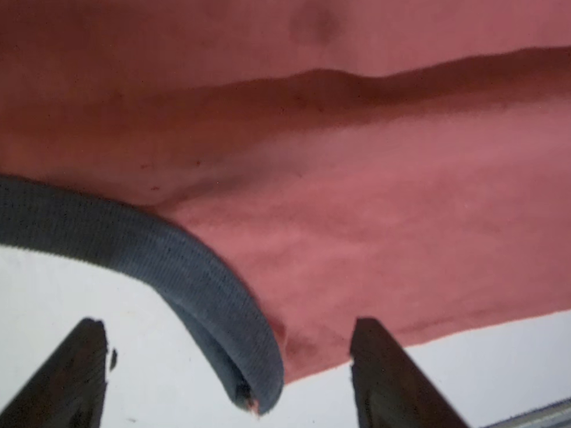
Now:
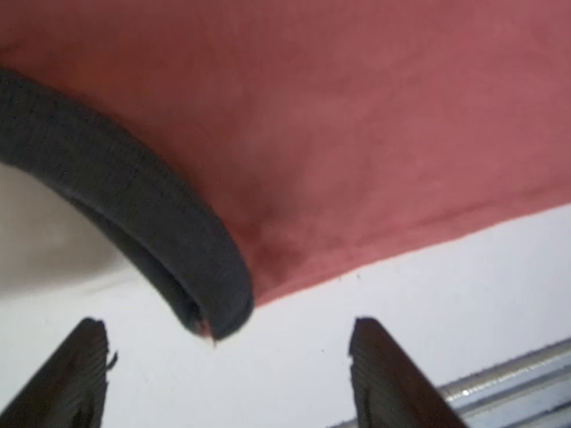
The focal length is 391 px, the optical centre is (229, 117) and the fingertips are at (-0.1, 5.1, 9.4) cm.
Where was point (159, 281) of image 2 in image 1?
[219, 365]
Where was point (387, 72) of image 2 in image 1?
[392, 228]
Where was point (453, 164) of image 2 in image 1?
[427, 291]
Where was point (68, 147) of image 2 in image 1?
[182, 272]
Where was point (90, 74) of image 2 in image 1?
[200, 220]
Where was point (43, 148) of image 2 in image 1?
[167, 271]
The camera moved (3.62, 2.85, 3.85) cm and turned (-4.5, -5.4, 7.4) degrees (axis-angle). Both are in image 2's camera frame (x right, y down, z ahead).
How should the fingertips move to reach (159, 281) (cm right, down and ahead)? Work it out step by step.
Same point in image 1: (219, 365)
Lens distortion: small
Corrected for the turn = (219, 365) rotated by (4.5, 5.4, -7.4) degrees = (284, 322)
Shift in x = 284 - 159 = 125 px
Pixels from centre = 284 - 229 = 55 px
Depth = (focal length * move right - pixels from centre * move ahead) / shift = (391 * 3.62 - 55 * 3.85) / 125 = (1415.42 - 211.75) / 125 = 1203.67 / 125 = 9.6 cm
Right of the camera ~ -1.7 cm
Down from the camera ~ 3.8 cm
Offset = (right, down, depth) - fingertips = (-1.7, 3.8, 9.6) - (-0.1, 5.1, 9.4) = (-1.6, -1.3, 0.2) cm
Would closing now pinch that exact spot? maybe
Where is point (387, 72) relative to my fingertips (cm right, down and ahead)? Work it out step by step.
Same point in image 1: (392, 228)
Lens distortion: small, but non-square pixels can throw off triangulation
Estimated depth ~ 9.8 cm
Right of the camera = (x - centre x) * depth / focal length = (387 - 229) * 9.8 / 391 = 4.0 cm
Down from the camera = (y - centre y) * depth / focal length = (72 - 117) * 9.8 / 391 = -1.1 cm
Offset = (right, down, depth) - fingertips = (4.0, -1.1, 9.8) - (-0.1, 5.1, 9.4) = (4.1, -6.2, 0.4) cm
Would closing now pinch that exact spot? no
